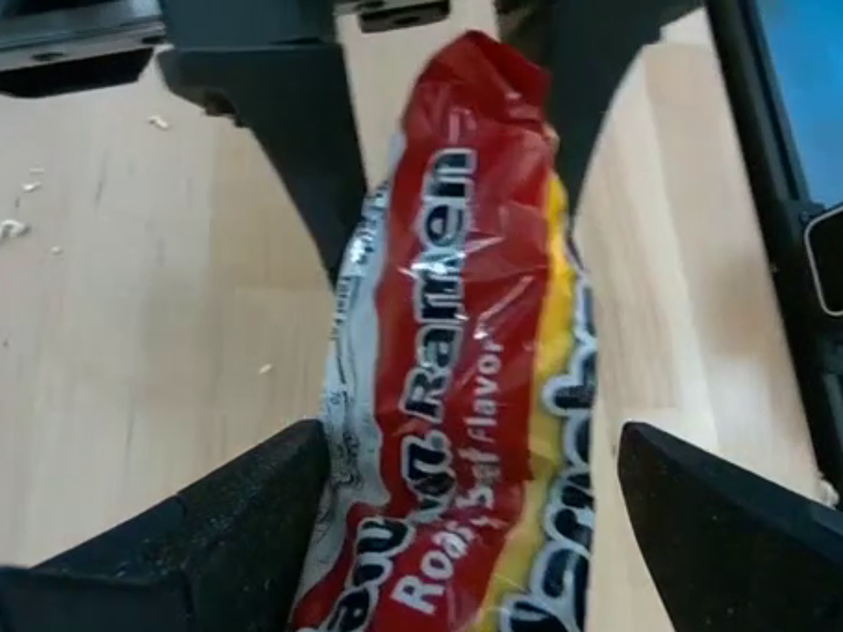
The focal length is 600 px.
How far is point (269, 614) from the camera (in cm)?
8.1
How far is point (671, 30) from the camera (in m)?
0.29
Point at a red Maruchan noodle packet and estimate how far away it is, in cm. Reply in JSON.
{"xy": [445, 582], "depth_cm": 8.2}
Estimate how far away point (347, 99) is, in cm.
11.0
